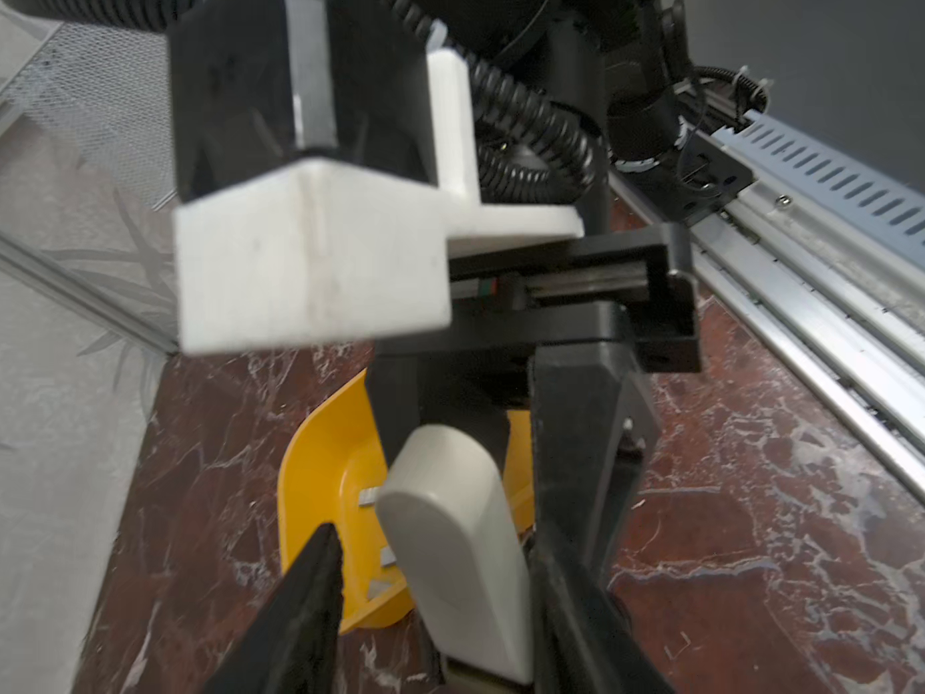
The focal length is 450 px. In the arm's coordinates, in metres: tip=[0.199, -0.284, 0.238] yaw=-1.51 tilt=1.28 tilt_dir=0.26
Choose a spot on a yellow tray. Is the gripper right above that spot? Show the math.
Yellow tray: pixel (334, 461)
Where the gripper would land: (675, 666)
Gap right in the picture ≈ -0.237 m
Gap up in the picture ≈ 0.150 m
Picture right, in the arm's axes = (cos(yaw), sin(yaw)) = (cos(-1.51), sin(-1.51)) = (0.061, -0.998)
Picture up, in the arm's axes = (-sin(yaw), cos(yaw)) = (0.998, 0.061)
Move = gap right × picture right + gap up × picture up = -0.237 × (0.061, -0.998) + 0.150 × (0.998, 0.061) = (0.135, 0.246) m
Target = tip + move = (0.199, -0.284) + (0.135, 0.246) = (0.334, -0.038) m
Distance to move = √(0.135² + 0.246²) = 0.281 m
Lined up (within 0.02 m)? 0.281 ≥ 0.02, so no
